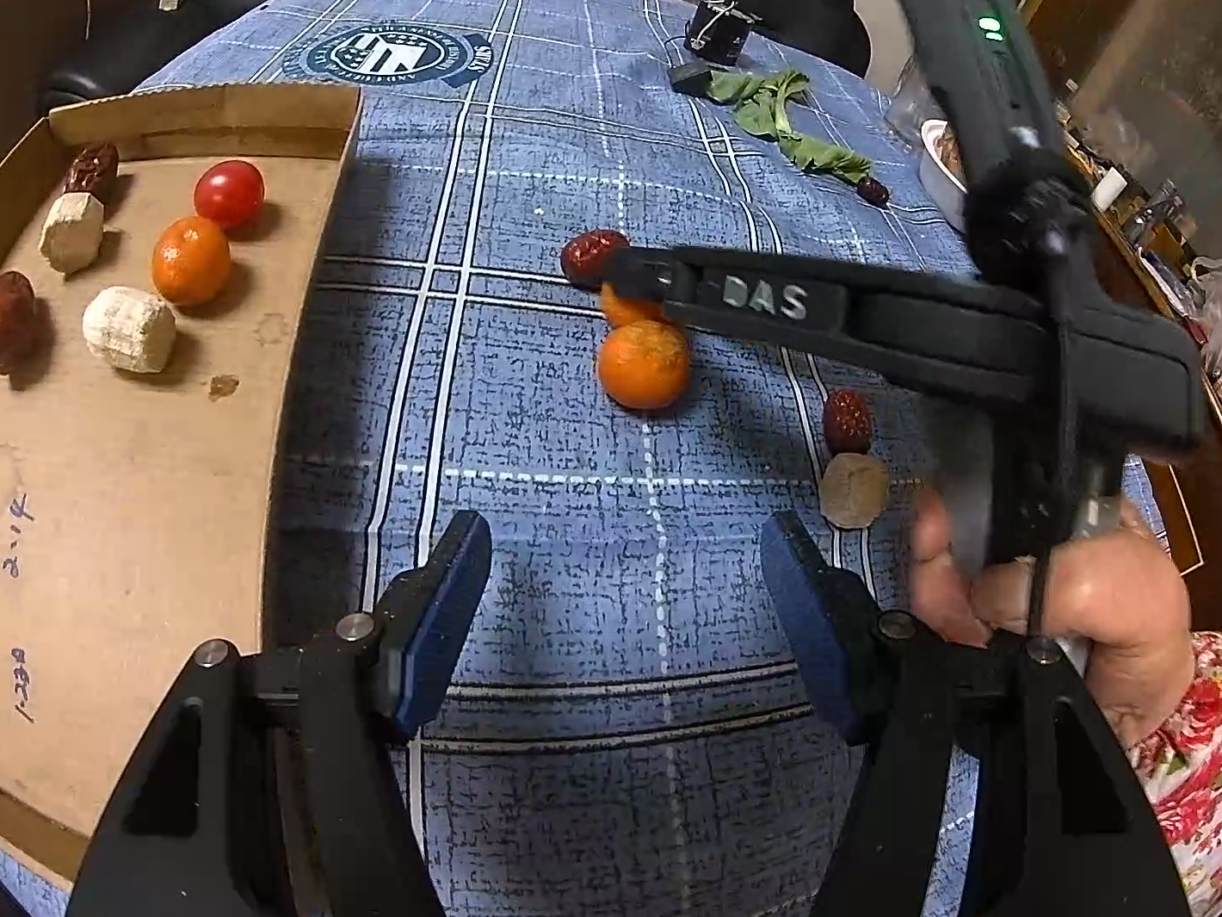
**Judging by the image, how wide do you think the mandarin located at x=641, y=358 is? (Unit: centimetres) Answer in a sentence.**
The estimated width of the mandarin located at x=641, y=358 is 3.1 cm.

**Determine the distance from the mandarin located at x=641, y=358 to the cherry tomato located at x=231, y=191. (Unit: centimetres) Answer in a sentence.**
The distance of the mandarin located at x=641, y=358 from the cherry tomato located at x=231, y=191 is about 17.3 cm.

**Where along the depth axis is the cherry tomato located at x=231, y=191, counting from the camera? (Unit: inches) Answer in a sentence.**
From the lens, the cherry tomato located at x=231, y=191 is about 6.0 in away.

